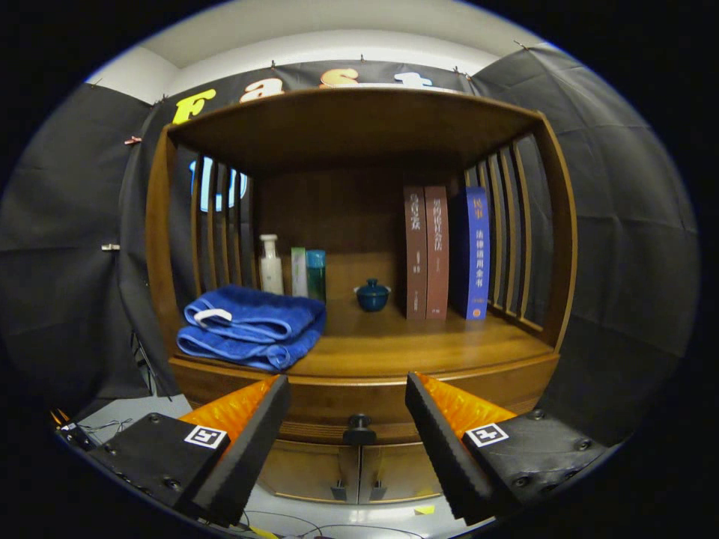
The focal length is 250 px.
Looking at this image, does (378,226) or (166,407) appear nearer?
(378,226)

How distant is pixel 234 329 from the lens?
27.0 cm

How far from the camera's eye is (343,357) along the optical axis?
29.3 centimetres

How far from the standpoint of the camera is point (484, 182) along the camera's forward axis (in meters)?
0.45

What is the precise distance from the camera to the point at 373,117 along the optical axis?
0.30 meters

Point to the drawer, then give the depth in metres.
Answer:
(320, 408), 0.235 metres

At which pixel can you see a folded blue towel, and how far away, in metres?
(253, 326), 0.284 metres

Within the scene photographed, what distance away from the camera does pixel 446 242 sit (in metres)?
0.41

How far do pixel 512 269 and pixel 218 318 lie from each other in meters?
0.47

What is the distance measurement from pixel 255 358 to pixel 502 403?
0.32 meters

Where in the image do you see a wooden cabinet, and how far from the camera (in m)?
(164,248), 0.258 m

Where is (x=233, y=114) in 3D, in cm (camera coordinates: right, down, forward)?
(-16.7, -24.8, 23.4)

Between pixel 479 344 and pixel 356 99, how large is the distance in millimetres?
411

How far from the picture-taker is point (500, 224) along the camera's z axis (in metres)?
0.42

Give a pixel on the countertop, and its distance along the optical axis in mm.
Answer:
(433,345), 313 mm

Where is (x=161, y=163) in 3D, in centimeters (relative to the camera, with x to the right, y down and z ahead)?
(-27.7, -18.0, 22.8)

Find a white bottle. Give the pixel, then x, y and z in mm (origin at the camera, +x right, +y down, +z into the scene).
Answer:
[271,264], at (-181, -13, 483)

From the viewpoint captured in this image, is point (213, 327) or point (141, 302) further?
point (141, 302)

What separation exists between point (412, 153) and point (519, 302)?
0.40m

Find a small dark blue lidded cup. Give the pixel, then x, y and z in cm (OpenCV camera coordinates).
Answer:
(372, 295), at (2.6, 5.8, 47.8)

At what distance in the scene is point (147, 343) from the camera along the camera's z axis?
0.93 m

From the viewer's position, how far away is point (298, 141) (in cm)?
37.9

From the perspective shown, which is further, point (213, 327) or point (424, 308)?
point (424, 308)
